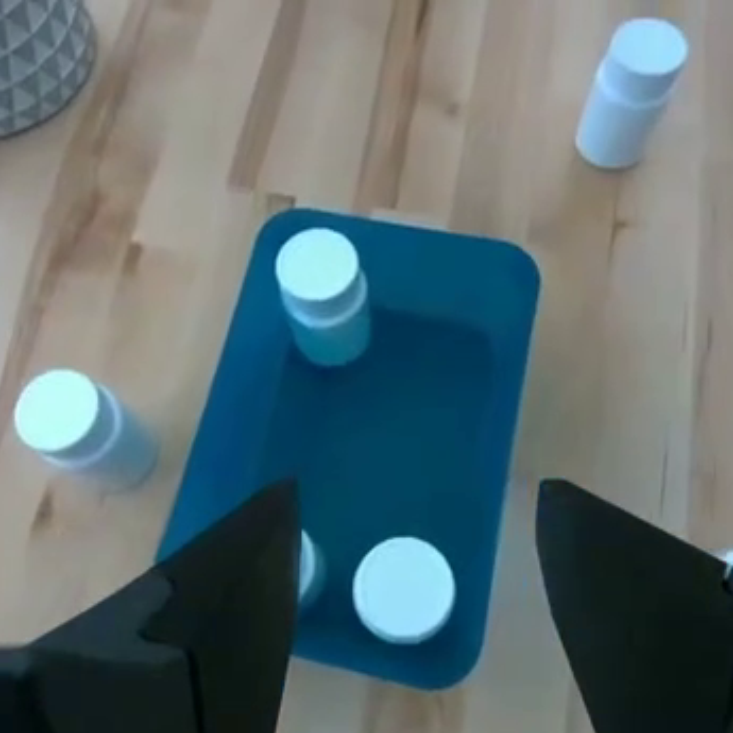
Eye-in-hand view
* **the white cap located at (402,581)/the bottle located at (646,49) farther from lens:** the bottle
